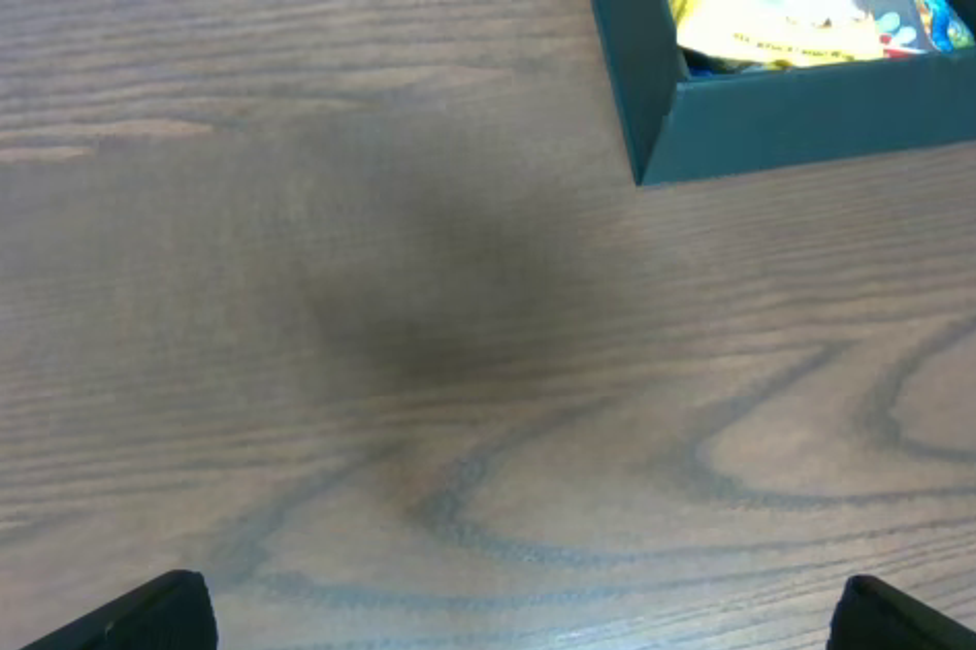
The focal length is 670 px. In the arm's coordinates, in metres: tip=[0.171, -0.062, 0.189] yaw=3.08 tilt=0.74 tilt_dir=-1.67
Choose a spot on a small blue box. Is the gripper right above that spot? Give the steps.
Small blue box: pixel (721, 124)
Where the gripper would land: (497, 581)
Gap right in the picture: about 0.092 m
Gap up in the picture: about 0.192 m
Picture right, in the arm's axes = (cos(yaw), sin(yaw)) = (cos(3.08), sin(3.08)) = (-0.998, 0.062)
Picture up, in the arm's axes = (-sin(yaw), cos(yaw)) = (-0.062, -0.998)
Move = gap right * picture right + gap up * picture up = 0.092 * (-0.998, 0.062) + 0.192 * (-0.062, -0.998) = (-0.104, -0.186) m
Target = tip + move = (0.171, -0.062) + (-0.104, -0.186) = (0.067, -0.248) m
Distance to move = sqrt((-0.104)^2 + (-0.186)^2) = 0.213 m
Lined up (within 0.02 m)? 0.213 >= 0.02, so no
